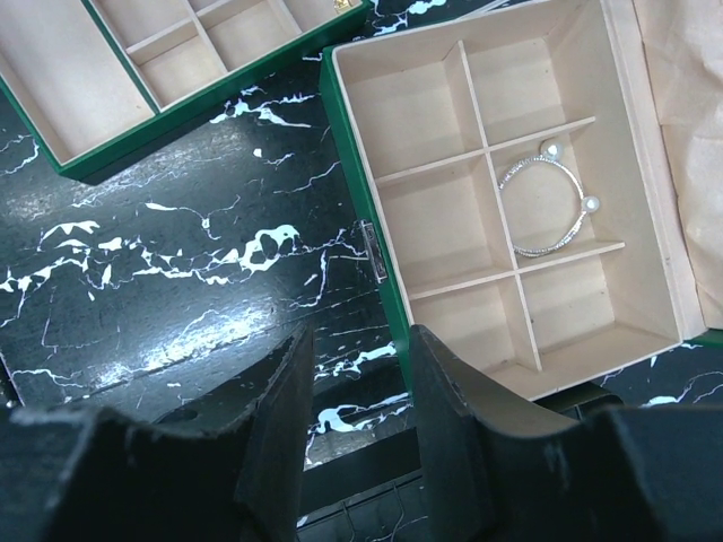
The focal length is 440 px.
- To get to the tan compartmented tray at (x=453, y=101), what vertical direction in the photo does the metal latch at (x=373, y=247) need to move in?
- up
- Picture the gripper moving 0.4 metres forward the way it points: would its fingertips end up past the tan compartmented tray at (x=453, y=101)?
- yes
- Advancing 0.07 metres: do the gripper fingertips stop short of the metal latch?
- yes
- To keep away from the tan compartmented tray at (x=453, y=101), should the gripper head left or head right?
- left
